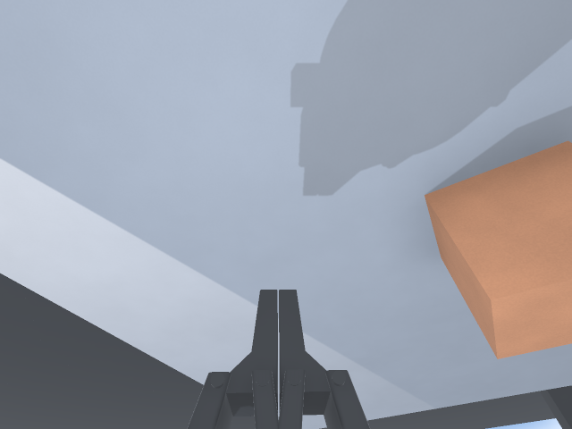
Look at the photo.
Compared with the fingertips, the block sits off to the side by 0.101 metres right.
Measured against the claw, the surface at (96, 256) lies left.
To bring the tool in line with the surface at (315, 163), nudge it right.
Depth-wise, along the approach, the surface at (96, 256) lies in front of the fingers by 0.057 metres.
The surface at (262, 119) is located 0.087 metres from the end effector's fingertips.
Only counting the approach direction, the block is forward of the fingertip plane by 0.007 metres.
